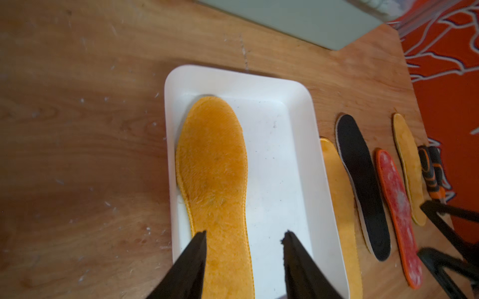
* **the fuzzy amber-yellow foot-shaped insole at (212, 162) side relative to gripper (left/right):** left
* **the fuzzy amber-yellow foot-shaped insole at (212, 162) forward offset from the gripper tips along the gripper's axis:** 9.5 centimeters
